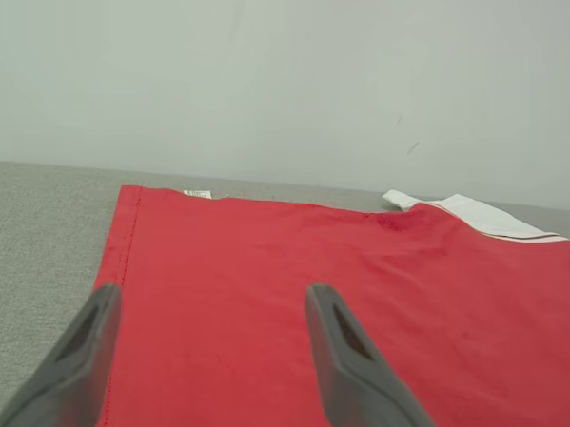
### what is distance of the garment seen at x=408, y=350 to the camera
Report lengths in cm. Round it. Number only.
29

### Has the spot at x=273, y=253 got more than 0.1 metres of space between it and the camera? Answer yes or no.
Yes

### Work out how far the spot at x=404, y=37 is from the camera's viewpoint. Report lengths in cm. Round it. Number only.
59

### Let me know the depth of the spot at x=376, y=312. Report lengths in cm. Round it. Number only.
31

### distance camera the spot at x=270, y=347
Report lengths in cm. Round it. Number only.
26

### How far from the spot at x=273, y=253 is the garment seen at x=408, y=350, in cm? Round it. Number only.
11

